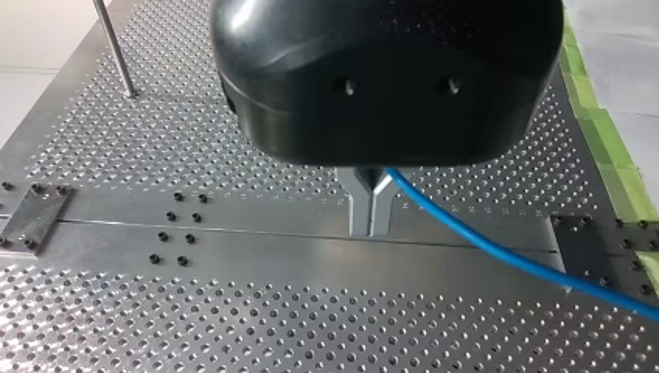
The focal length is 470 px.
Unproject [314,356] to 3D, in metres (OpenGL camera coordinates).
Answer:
(-0.019, -0.148, -0.451)

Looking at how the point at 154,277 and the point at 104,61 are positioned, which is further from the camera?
the point at 104,61

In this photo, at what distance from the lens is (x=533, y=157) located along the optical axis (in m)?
0.635

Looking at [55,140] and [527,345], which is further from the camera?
[55,140]

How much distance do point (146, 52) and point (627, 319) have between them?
2.518ft

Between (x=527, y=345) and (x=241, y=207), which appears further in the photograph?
(x=241, y=207)

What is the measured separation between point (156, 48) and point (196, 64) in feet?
0.280

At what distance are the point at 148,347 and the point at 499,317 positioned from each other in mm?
347

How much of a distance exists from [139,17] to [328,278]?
25.03 inches

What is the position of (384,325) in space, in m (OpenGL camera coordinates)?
(0.050, -0.125, -0.473)

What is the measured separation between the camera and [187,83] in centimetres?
72.6

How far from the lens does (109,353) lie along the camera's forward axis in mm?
452

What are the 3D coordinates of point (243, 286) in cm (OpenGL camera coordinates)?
(-9.7, -9.0, -49.9)

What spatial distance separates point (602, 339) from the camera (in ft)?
1.536

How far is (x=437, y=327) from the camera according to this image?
0.473m

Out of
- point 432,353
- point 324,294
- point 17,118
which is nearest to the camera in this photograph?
point 432,353

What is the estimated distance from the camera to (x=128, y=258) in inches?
20.39

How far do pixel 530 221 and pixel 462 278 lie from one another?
0.411ft

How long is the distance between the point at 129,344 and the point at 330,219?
0.247 m

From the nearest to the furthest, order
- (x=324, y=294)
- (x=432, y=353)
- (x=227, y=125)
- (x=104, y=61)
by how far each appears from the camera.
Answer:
(x=432, y=353) < (x=324, y=294) < (x=227, y=125) < (x=104, y=61)

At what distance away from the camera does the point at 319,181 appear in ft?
1.966

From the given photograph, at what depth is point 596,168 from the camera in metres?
0.624

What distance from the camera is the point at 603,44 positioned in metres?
0.828
